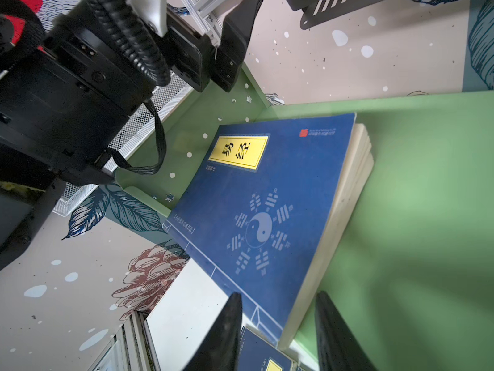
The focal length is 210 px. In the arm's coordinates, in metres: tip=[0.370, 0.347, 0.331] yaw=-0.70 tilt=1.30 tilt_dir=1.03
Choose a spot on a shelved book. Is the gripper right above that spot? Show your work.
Shelved book: pixel (259, 217)
Spot straight below the gripper: (298, 315)
Offset right in the picture ≈ -0.022 m
Offset up in the picture ≈ 0.061 m
Picture right, in the arm's axes = (cos(yaw), sin(yaw)) = (cos(-0.70), sin(-0.70)) = (0.765, -0.644)
Picture up, in the arm's axes = (-sin(yaw), cos(yaw)) = (0.644, 0.765)
Move = offset right × picture right + offset up × picture up = -0.022 × (0.765, -0.644) + 0.061 × (0.644, 0.765) = (0.022, 0.061) m
Goal = tip + move = (0.370, 0.347) + (0.022, 0.061) = (0.392, 0.408) m
Distance to move = √(0.022² + 0.061²) = 0.065 m
Lined up (within 0.02 m)? 0.065 ≥ 0.02, so no
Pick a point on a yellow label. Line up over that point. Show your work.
Yellow label: pixel (239, 151)
Spot straight below the gripper: (298, 315)
Offset right in the picture ≈ -0.045 m
Offset up in the picture ≈ 0.141 m
Picture right, in the arm's axes = (cos(yaw), sin(yaw)) = (cos(-0.70), sin(-0.70)) = (0.765, -0.644)
Picture up, in the arm's axes = (-sin(yaw), cos(yaw)) = (0.644, 0.765)
Move = offset right × picture right + offset up × picture up = -0.045 × (0.765, -0.644) + 0.141 × (0.644, 0.765) = (0.056, 0.137) m
Goal = tip + move = (0.370, 0.347) + (0.056, 0.137) = (0.426, 0.484) m
Distance to move = √(0.056² + 0.137²) = 0.148 m
Already lined up (within 0.02 m)? 0.148 ≥ 0.02, so no
